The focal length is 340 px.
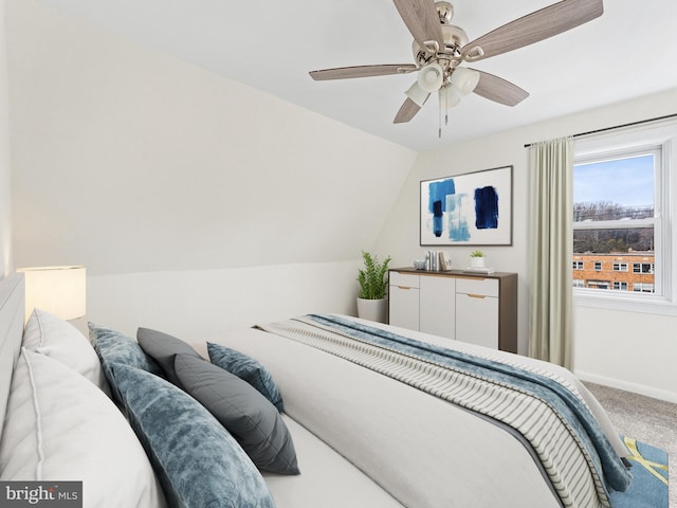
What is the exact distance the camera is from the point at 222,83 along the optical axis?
249cm

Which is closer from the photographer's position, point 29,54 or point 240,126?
point 29,54

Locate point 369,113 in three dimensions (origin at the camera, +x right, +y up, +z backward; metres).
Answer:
(0.29, 1.29, -3.17)

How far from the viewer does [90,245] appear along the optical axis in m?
2.71

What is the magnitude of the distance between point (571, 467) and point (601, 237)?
9.24ft

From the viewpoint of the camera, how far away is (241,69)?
2.38 m

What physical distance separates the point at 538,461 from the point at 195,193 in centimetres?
288

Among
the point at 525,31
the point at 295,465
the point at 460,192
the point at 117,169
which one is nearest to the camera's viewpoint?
the point at 295,465

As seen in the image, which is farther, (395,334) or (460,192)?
(460,192)

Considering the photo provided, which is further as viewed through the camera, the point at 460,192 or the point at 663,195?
the point at 460,192

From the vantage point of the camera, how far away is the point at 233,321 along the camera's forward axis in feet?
12.2

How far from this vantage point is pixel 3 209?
1668 mm

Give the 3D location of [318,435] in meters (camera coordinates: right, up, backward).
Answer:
(-0.07, -0.64, -1.22)

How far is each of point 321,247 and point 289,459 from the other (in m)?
3.54

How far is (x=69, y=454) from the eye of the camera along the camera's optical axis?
56cm

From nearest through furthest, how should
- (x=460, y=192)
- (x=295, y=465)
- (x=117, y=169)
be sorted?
(x=295, y=465) → (x=117, y=169) → (x=460, y=192)

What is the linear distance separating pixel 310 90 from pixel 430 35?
4.53 ft

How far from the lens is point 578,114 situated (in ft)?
10.6

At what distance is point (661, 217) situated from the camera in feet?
9.62

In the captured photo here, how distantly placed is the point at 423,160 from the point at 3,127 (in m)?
3.94

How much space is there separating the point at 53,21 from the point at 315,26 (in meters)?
1.36

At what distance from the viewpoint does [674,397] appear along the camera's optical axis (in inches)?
111

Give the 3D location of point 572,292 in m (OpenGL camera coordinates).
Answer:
(2.21, -0.36, -3.24)
